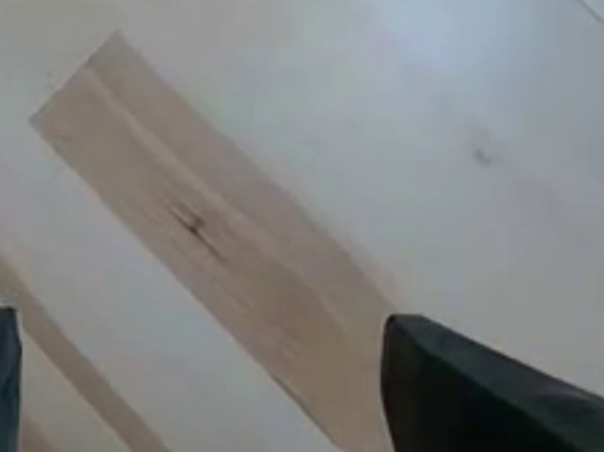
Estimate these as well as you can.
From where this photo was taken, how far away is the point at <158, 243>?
approx. 25.8 centimetres

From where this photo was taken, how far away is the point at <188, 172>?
approx. 25.9 centimetres

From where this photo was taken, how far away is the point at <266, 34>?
approx. 26.1 centimetres

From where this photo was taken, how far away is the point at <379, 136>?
approx. 26.0 centimetres

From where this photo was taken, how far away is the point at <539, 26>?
approx. 26.1 centimetres

